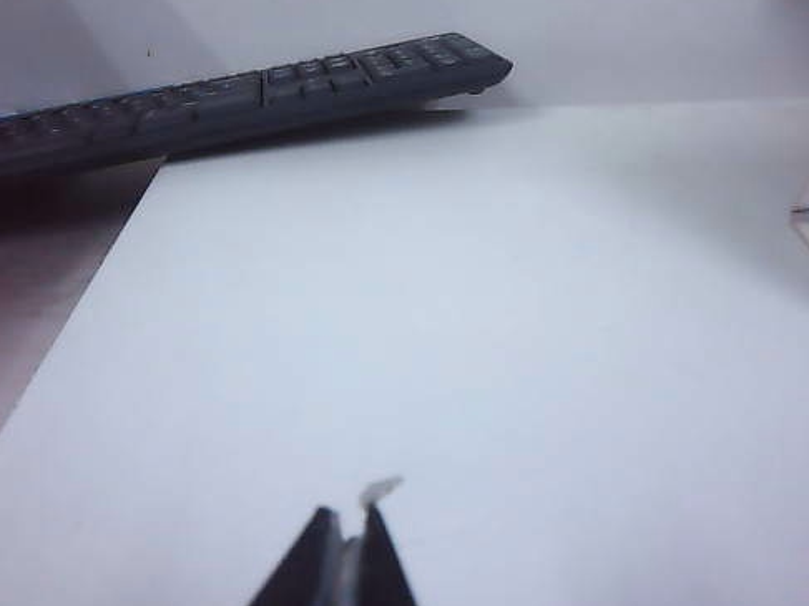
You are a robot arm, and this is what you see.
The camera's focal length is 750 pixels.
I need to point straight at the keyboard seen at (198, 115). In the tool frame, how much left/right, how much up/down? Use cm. Left: 12.4 cm and down: 7.2 cm
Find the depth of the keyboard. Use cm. 43.1 cm
